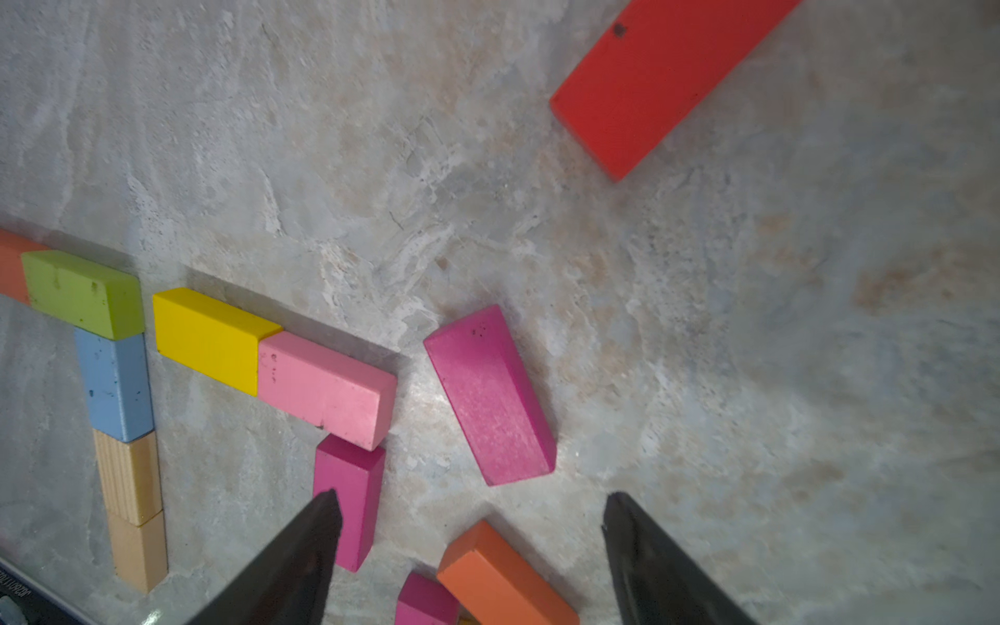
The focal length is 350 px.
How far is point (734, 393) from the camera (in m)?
0.121
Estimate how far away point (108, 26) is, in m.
0.155
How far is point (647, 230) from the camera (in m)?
0.117
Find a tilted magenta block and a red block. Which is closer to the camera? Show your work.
Tilted magenta block: at (489, 394), depth ≈ 12.8 cm
Red block: at (660, 76), depth ≈ 9.4 cm
Comparison: 9.4 < 12.8
Answer: red block
